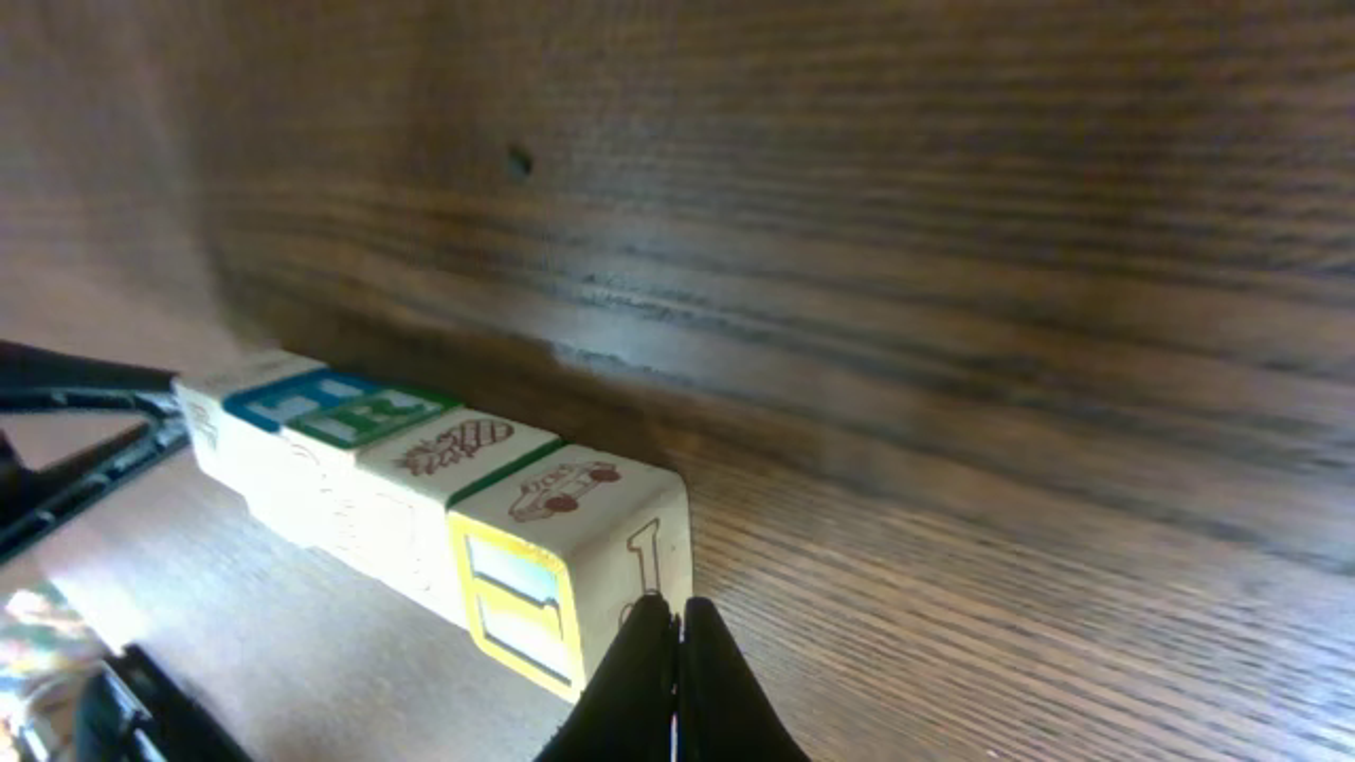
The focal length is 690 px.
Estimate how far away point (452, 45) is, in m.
0.127
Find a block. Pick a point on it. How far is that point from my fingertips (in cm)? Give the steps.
Where the fingertips would meet: at (670, 631), depth ≈ 9.5 cm
Block: at (572, 536), depth ≈ 10.6 cm
Ahead = object depth - fingertip depth = 10.6 - 9.5 = 1.1 cm
Right of the fingertips ≈ -1.5 cm
Down from the fingertips ≈ -1.1 cm
Straight-line distance = √(ahead² + right² + down²) = √(1.1² + (-1.5)² + (-1.1)²) = 2.2 cm
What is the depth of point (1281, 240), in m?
0.067
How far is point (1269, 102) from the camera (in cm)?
6.5
